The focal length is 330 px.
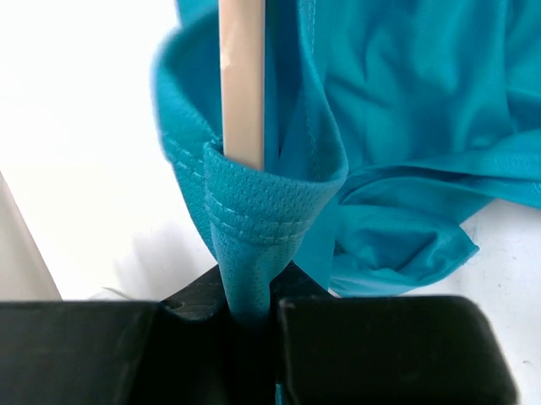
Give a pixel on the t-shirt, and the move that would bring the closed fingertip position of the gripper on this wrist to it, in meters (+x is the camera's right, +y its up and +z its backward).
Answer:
(254, 237), offset (0.002, 0.010, 0.078)

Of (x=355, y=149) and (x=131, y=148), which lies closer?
(x=355, y=149)

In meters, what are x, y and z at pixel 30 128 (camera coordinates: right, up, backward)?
(-0.313, 0.102, -0.423)

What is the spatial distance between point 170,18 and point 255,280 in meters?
0.308

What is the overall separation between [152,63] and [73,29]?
0.122m

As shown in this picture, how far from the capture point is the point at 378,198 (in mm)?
260

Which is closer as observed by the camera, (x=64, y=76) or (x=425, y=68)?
(x=425, y=68)

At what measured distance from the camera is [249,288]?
0.078 meters

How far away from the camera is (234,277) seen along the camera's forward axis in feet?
0.252

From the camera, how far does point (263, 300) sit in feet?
0.261

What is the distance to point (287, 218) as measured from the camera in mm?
70

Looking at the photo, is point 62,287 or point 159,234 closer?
point 159,234

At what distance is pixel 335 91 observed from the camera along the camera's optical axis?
0.223 metres

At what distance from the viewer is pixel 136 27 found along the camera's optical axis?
0.318 m

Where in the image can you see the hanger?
(243,84)

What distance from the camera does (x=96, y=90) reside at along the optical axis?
0.360 metres

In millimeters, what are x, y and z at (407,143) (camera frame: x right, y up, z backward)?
(94, 45, -231)

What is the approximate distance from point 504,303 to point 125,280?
416 millimetres

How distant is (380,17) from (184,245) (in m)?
0.289
